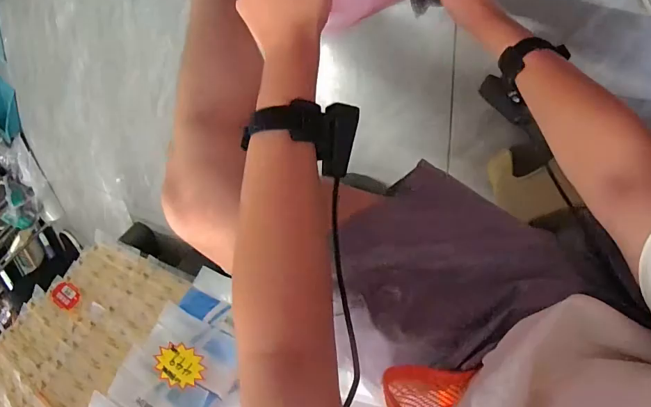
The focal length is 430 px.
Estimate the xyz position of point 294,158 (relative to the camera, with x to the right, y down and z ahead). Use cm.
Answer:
(-2.5, -3.6, 34.8)

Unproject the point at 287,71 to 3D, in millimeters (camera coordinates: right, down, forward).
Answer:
(-37, -115, 371)

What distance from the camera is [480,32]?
43.3 cm

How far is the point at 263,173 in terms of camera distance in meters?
0.338

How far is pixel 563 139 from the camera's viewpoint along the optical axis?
357 mm

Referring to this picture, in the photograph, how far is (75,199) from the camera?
5.357ft

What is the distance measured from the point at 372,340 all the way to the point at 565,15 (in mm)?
516

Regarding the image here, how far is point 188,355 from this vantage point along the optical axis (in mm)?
877

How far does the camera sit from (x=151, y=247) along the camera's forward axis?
47.59 inches

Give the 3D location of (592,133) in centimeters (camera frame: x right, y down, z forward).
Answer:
(23.2, -5.9, 32.0)

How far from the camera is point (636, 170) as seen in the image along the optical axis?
274mm

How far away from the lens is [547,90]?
14.57 inches

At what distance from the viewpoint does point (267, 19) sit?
14.22 inches
